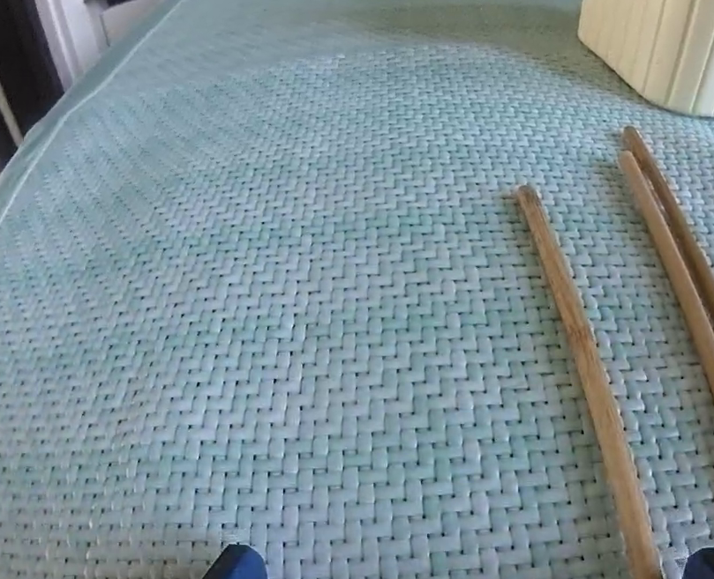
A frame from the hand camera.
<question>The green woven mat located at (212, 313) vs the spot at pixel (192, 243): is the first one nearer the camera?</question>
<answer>yes</answer>
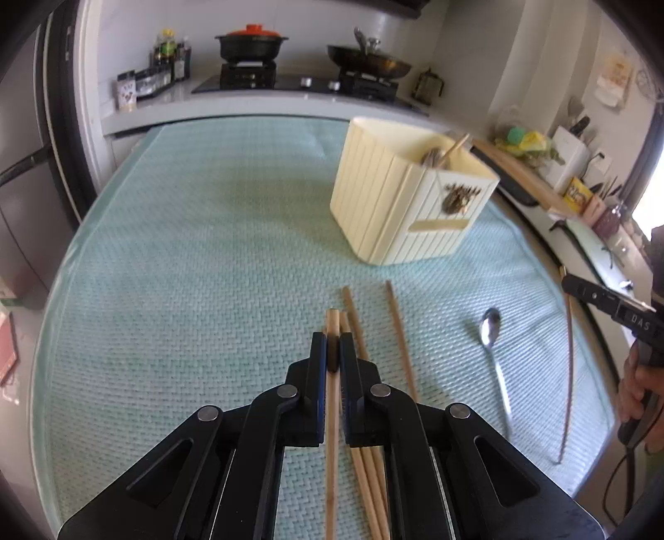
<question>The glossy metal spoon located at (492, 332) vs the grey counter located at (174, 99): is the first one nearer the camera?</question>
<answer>yes</answer>
